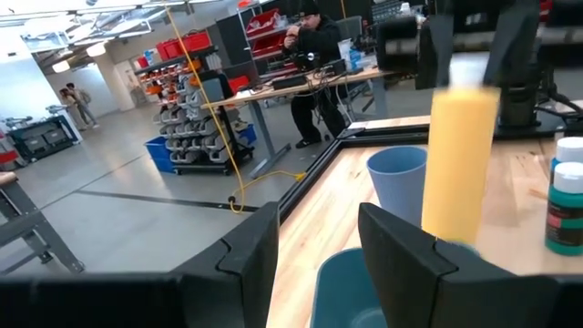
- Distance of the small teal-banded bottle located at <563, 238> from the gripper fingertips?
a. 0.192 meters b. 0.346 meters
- b.
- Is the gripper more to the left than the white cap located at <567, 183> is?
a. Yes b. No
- a.
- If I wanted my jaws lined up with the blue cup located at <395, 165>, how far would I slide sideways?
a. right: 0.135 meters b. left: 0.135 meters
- a.
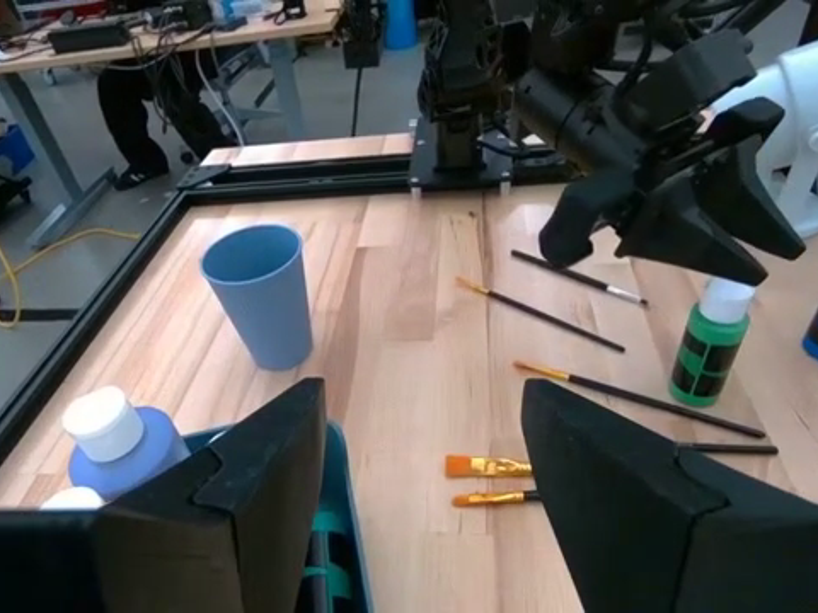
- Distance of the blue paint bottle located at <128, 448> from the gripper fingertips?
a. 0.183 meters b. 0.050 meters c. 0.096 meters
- a.
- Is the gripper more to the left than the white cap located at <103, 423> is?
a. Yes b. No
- b.
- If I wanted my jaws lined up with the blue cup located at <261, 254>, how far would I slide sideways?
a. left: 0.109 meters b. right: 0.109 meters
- a.
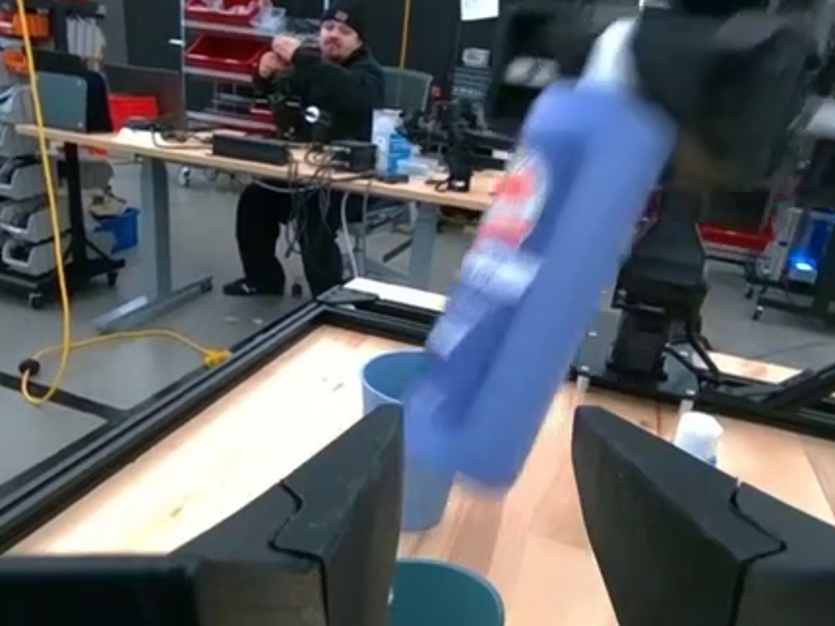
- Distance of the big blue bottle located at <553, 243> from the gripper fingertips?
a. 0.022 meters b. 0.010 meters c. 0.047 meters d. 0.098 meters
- d.
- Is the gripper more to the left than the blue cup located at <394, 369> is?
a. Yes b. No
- b.
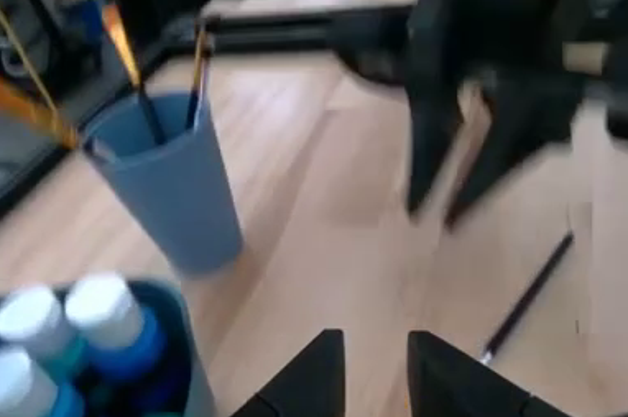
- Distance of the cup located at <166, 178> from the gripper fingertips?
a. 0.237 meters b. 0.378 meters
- a.
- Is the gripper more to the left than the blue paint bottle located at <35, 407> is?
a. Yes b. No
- b.
